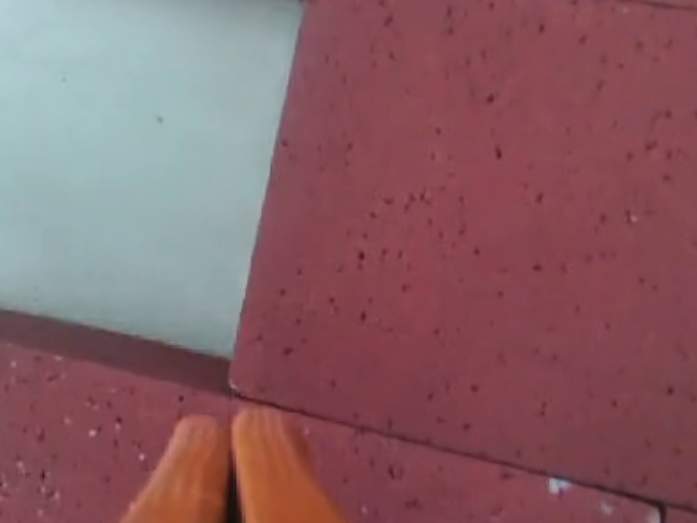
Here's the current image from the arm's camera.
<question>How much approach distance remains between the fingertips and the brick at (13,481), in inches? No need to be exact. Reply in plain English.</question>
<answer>For the fingertips to be even with the brick at (13,481), the arm must advance 4 inches.</answer>
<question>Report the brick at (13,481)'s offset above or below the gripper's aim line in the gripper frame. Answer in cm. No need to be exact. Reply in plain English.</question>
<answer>In gripper coordinates, the vertical correction needed to align with the brick at (13,481) is 8 centimetres down.</answer>
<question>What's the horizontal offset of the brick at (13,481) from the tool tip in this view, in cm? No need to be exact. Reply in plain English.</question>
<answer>The lateral shift required before the jaws line up with the brick at (13,481) is 6 centimetres left.</answer>
